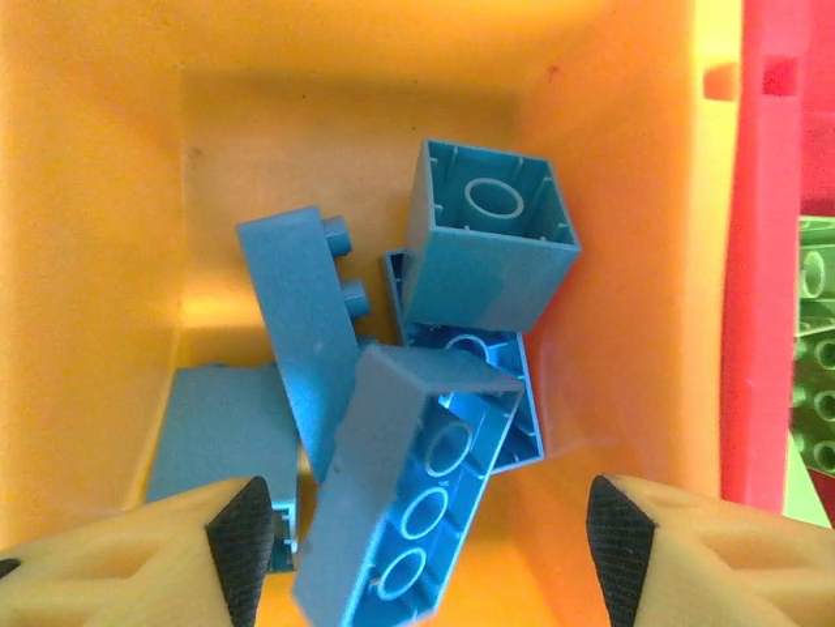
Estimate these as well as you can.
Does the TCP fall short of the yellow-orange bin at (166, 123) after 4 inches along its heading?
(A) No
(B) Yes
A
Gripper aimed at the yellow-orange bin, within 1.9 inches?
(A) Yes
(B) No
B
